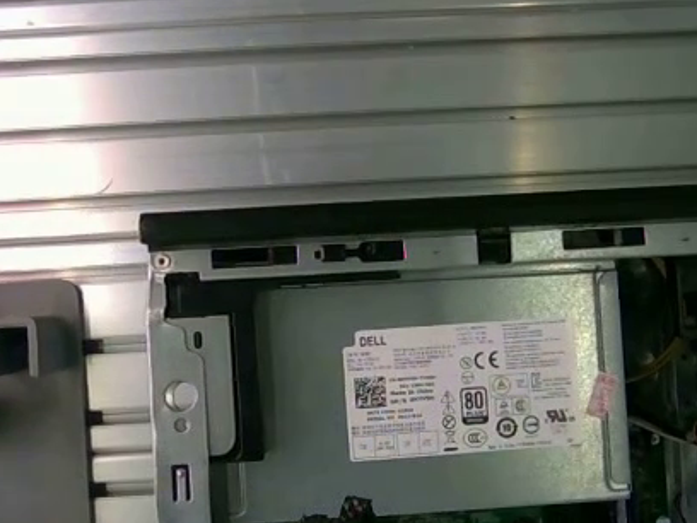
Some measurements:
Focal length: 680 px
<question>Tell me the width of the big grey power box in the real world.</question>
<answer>About 75 mm, judging by the image.</answer>
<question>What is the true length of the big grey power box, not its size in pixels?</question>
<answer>My estimate is 110 mm.</answer>
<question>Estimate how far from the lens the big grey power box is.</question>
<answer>Roughly 221 mm from the viewpoint.</answer>
